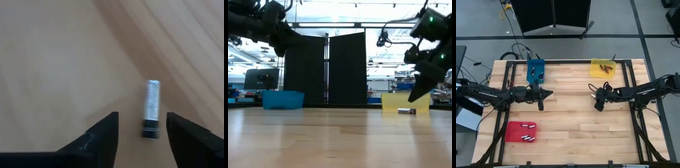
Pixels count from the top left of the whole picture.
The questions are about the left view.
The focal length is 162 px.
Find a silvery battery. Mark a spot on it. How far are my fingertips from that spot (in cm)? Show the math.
Where the fingertips would meet: pixel (143, 118), depth ≈ 10.9 cm
Silvery battery: pixel (150, 115), depth ≈ 13.8 cm
Forward = object depth - fingertip depth = 13.8 - 10.9 = 2.9 cm
Right of the fingertips ≈ 0.9 cm
Down from the fingertips ≈ 0.3 cm
Distance = sqrt(forward^2 + right^2 + down^2) = sqrt(2.9^2 + 0.9^2 + 0.3^2) = 3.1 cm
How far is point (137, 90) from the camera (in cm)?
15.2
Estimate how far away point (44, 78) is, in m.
0.152
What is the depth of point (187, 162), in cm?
7.7
